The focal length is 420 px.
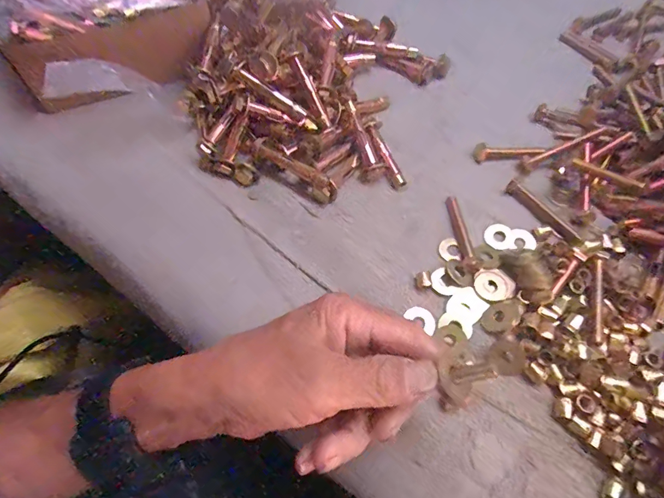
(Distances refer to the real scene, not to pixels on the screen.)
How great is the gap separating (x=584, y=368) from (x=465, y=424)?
77 millimetres

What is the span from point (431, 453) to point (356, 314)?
0.315 ft

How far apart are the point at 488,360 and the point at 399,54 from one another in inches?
10.75

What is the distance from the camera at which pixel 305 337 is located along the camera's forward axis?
190 mm

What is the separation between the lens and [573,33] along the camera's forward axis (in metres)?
0.40

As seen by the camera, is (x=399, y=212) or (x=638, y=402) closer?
(x=638, y=402)

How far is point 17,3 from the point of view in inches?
10.80

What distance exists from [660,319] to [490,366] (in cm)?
11.7

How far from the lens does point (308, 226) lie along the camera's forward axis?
0.975 ft

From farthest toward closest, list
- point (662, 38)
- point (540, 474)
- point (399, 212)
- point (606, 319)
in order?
point (662, 38) → point (399, 212) → point (606, 319) → point (540, 474)

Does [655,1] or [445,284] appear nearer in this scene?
[445,284]

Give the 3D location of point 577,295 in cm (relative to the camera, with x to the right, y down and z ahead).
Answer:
(15.7, 3.0, 26.6)

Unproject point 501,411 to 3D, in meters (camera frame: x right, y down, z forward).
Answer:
(0.095, 0.092, 0.235)

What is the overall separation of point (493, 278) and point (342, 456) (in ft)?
0.50

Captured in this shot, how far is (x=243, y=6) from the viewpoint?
1.123ft

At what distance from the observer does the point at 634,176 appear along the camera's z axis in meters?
0.31

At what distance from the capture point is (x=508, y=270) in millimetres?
279

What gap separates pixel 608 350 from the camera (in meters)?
0.25

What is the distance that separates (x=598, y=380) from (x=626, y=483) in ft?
0.17

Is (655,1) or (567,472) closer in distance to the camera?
(567,472)

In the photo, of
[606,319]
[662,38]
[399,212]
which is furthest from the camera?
[662,38]

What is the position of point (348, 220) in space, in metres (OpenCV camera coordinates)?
(0.012, -0.021, 0.304)

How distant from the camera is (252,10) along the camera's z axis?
1.127 ft
